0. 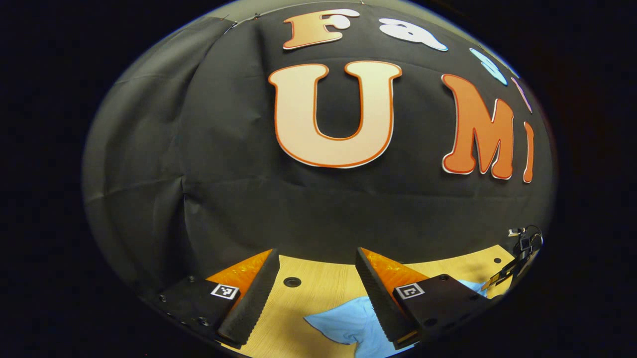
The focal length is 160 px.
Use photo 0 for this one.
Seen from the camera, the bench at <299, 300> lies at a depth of 31.0 centimeters.
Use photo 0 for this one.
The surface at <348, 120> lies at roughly 34.3 centimeters from the camera.
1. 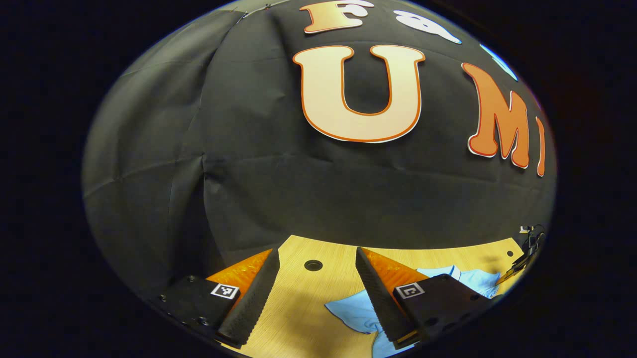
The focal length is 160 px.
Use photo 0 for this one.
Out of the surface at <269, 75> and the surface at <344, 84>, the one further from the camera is the surface at <269, 75>.
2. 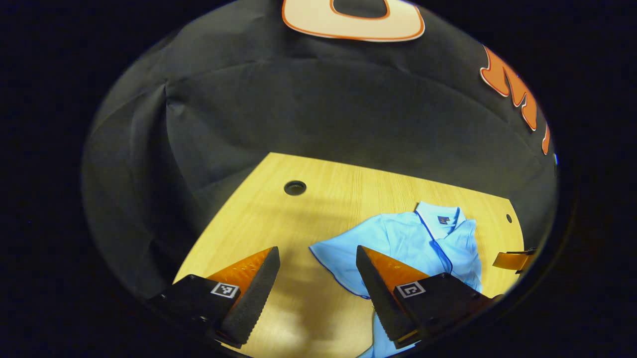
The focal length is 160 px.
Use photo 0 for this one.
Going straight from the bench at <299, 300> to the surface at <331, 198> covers 33.8 centimeters.
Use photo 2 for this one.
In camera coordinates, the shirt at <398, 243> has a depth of 25.0 centimeters.
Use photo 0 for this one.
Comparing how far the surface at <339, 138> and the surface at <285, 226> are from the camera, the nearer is the surface at <339, 138>.
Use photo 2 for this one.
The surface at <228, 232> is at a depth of 26.6 centimeters.
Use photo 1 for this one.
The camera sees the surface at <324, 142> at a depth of 40.6 centimeters.
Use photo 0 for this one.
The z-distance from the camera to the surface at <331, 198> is 41.2 centimeters.
